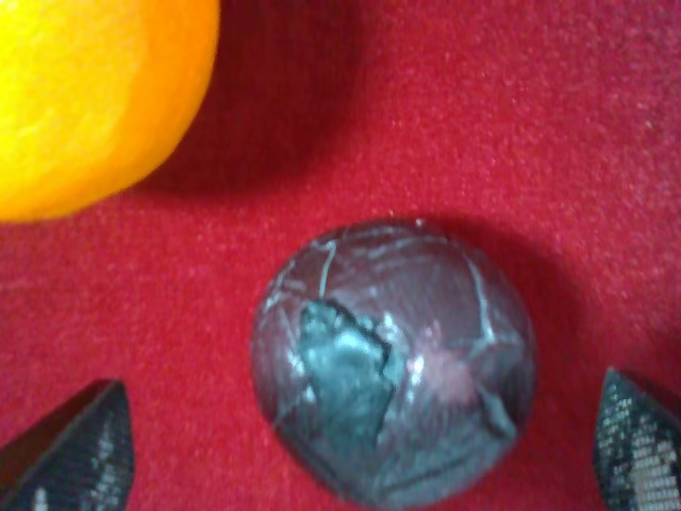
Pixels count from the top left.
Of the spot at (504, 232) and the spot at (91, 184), the spot at (91, 184) is higher.
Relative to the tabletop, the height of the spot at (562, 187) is 0.0 cm.
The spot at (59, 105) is 6.5 cm above the tabletop.
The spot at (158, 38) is 5.7 cm above the tabletop.
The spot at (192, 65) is 4.6 cm above the tabletop.
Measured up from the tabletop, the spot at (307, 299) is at 4.3 cm.
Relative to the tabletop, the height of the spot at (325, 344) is 4.8 cm.
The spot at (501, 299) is 4.2 cm above the tabletop.
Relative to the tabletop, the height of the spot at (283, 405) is 4.4 cm.
